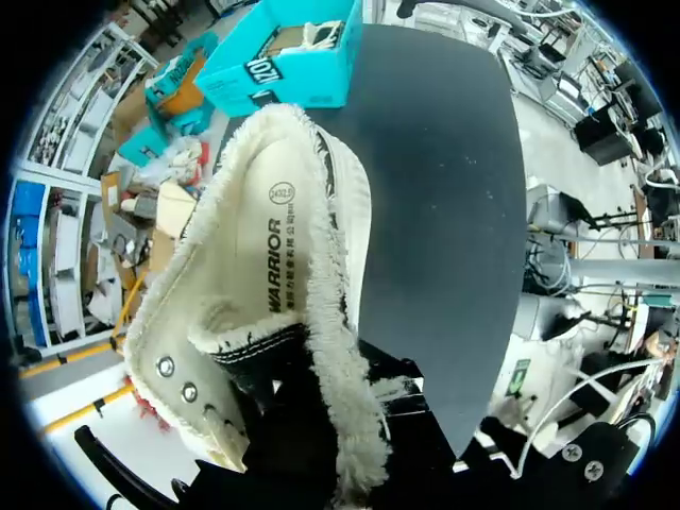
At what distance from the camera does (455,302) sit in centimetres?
36.8

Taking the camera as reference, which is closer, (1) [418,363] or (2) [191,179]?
(1) [418,363]

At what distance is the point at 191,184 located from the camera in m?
1.079

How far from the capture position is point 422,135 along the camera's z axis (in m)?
0.368

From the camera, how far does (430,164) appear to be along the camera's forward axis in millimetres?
368

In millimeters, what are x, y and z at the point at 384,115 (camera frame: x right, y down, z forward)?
(67, -293, 373)

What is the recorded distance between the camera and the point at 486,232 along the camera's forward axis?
362 millimetres

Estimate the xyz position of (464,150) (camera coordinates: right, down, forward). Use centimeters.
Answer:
(22.7, -22.4, 36.3)

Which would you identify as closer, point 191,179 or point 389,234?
point 389,234

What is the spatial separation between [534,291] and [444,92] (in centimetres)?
109.3

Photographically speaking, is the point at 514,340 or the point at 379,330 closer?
the point at 379,330

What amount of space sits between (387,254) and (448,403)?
1.110 feet

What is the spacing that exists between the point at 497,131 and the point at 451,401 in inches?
23.38

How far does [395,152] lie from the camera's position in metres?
0.372

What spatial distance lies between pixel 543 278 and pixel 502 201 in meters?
0.892

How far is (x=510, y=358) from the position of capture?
3.473 ft

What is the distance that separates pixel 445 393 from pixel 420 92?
63.5 cm

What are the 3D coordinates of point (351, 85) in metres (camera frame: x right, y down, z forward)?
(0.002, -0.386, 0.375)

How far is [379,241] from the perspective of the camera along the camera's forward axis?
1.233 ft

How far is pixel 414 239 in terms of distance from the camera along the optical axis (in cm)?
37.2

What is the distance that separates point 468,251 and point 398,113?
0.992ft
